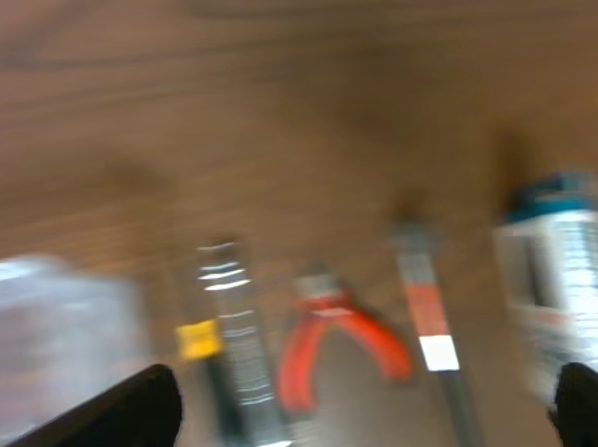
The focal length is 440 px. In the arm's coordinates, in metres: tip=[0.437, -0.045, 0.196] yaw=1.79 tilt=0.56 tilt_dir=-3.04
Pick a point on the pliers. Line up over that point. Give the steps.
Pliers: at (328, 308)
Spot straight below the gripper: (338, 328)
Gap right in the image ≈ -0.006 m
Gap up in the image ≈ 0.014 m
Image right, in the arm's axes = (cos(yaw), sin(yaw)) = (cos(1.79), sin(1.79)) = (-0.217, 0.976)
Image up, in the arm's axes = (-sin(yaw), cos(yaw)) = (-0.976, -0.217)
Move = gap right · image right + gap up · image up = -0.006 · (-0.217, 0.976) + 0.014 · (-0.976, -0.217) = (-0.012, -0.009) m
New position = tip + move = (0.437, -0.045) + (-0.012, -0.009) = (0.425, -0.054) m
Length of the move = √((-0.012)² + (-0.009)²) = 0.015 m
Lined up already (within 0.02 m)? 0.015 < 0.02, so yes
